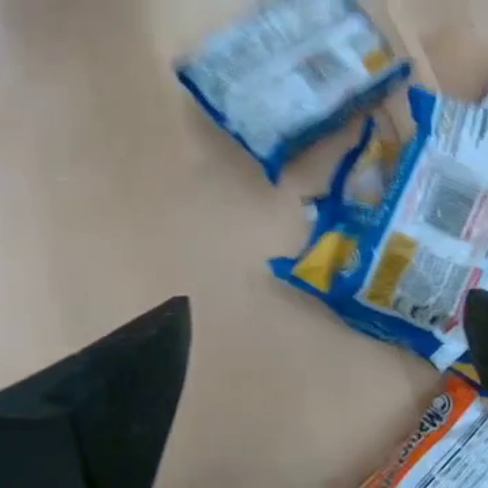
* **fingertip distance (the packet near (292, 69)):** 7.9 in
